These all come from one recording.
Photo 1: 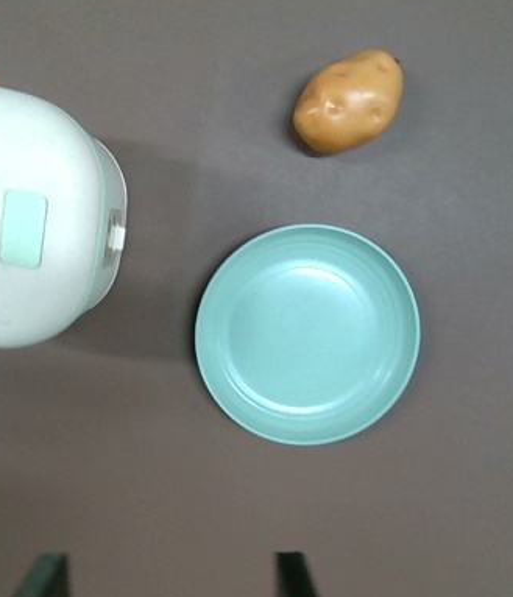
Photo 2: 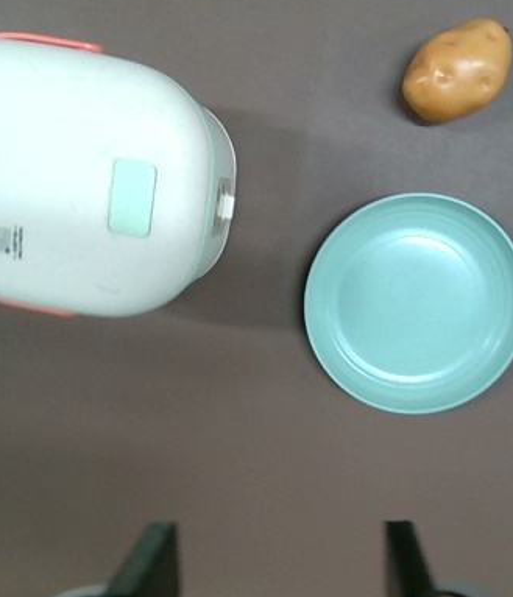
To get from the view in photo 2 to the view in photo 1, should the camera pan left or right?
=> right
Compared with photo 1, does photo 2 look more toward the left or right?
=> left
